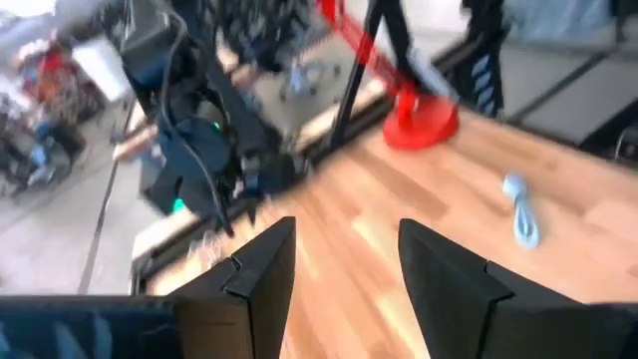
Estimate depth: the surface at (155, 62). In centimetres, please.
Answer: 33.4 centimetres.
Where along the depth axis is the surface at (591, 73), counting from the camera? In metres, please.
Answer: 1.834 metres.
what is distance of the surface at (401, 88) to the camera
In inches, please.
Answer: 24.0 inches.
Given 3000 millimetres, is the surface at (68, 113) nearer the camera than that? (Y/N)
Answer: N.
